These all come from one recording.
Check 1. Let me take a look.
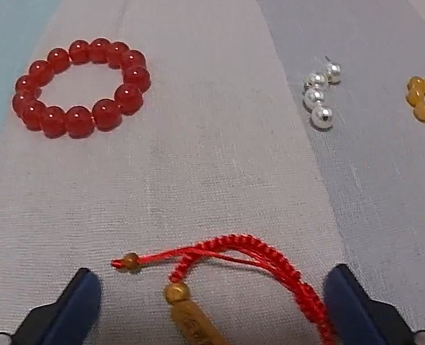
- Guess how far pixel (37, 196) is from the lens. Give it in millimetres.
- approx. 136 millimetres
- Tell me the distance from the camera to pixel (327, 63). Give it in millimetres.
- approx. 186 millimetres
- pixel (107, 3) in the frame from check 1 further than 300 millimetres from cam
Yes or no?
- no
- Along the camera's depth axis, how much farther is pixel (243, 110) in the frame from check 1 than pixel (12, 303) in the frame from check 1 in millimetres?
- approx. 52 millimetres
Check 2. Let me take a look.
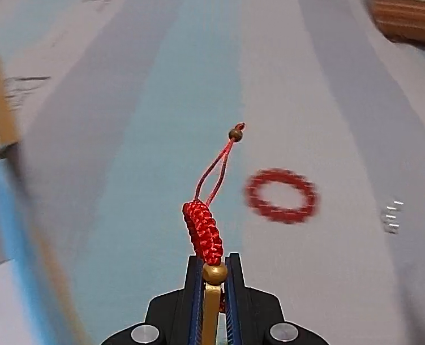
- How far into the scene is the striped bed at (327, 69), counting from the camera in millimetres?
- approx. 587 millimetres
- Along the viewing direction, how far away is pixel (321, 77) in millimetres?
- approx. 562 millimetres
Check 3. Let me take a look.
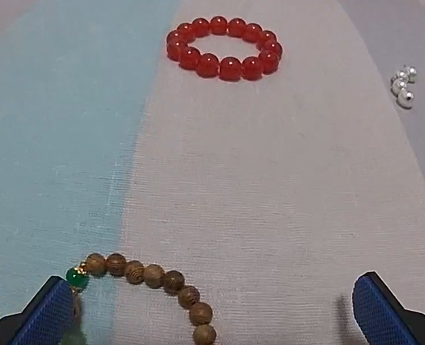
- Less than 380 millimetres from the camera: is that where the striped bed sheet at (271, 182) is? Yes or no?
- yes
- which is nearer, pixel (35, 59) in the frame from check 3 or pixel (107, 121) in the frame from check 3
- pixel (107, 121) in the frame from check 3
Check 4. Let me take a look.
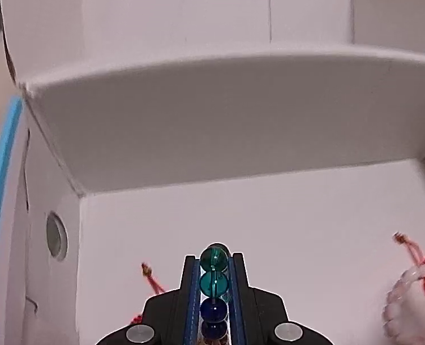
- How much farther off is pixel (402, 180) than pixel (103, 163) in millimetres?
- approx. 40 millimetres
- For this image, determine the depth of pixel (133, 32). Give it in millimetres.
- approx. 388 millimetres
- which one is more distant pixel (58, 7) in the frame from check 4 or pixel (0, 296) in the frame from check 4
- pixel (58, 7) in the frame from check 4
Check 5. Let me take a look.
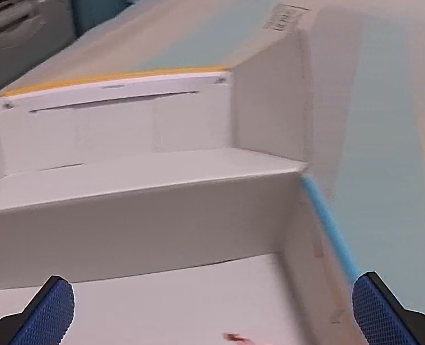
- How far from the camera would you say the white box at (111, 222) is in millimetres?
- approx. 279 millimetres
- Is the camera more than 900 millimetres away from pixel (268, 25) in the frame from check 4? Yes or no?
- no
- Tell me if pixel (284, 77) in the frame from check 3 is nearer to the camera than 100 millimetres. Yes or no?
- no
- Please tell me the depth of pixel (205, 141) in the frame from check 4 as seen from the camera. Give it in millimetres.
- approx. 249 millimetres
